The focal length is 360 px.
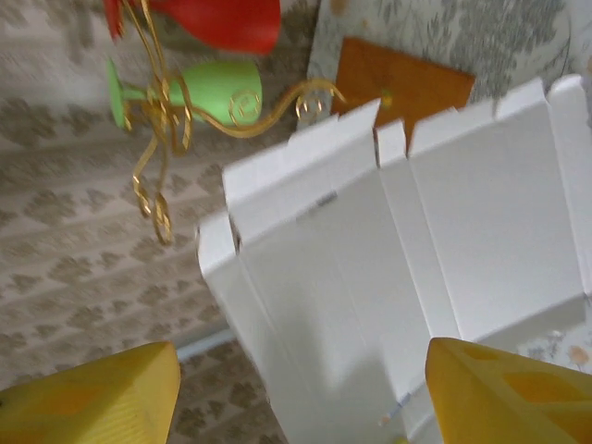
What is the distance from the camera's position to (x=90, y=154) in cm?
53.7

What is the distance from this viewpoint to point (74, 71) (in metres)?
0.461

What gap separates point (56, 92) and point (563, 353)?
684 mm

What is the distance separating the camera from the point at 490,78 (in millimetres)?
386

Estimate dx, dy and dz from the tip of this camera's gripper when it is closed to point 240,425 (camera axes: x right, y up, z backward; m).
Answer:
(-0.138, -0.446, -0.755)

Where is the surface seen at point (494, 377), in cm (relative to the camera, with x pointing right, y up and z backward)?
(3.8, -3.0, -6.9)

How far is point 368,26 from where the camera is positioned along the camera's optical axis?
503 millimetres

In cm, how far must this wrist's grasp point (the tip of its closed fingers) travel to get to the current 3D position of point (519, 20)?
40.9

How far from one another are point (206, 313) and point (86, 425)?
3.081ft

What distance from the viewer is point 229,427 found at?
83.9cm

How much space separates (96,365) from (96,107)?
20.62 inches

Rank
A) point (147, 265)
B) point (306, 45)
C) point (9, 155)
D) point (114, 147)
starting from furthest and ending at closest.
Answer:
point (147, 265) > point (306, 45) > point (114, 147) > point (9, 155)

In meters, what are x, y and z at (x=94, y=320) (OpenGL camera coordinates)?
(-0.426, -0.207, -0.748)

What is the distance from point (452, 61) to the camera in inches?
16.36

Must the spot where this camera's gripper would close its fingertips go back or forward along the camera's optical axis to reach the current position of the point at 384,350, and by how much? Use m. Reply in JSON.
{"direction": "forward", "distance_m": 0.192}

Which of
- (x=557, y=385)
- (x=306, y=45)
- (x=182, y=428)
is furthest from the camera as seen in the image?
(x=182, y=428)

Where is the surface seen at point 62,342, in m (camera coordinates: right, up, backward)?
(-0.486, -0.249, -0.735)

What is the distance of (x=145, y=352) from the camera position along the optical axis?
8.3 centimetres

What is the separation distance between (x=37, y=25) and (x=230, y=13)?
0.232 m

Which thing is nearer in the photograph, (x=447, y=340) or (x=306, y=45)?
(x=447, y=340)

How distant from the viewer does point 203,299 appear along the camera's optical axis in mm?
906

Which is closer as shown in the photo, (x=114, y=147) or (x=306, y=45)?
(x=114, y=147)

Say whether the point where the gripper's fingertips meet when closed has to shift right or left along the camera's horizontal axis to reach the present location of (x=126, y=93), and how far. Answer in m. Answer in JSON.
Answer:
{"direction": "left", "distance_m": 0.187}

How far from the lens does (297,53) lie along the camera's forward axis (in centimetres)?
62.3

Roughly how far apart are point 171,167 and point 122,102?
25.0cm

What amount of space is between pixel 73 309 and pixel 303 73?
63.2 centimetres

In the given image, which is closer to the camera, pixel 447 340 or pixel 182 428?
pixel 447 340
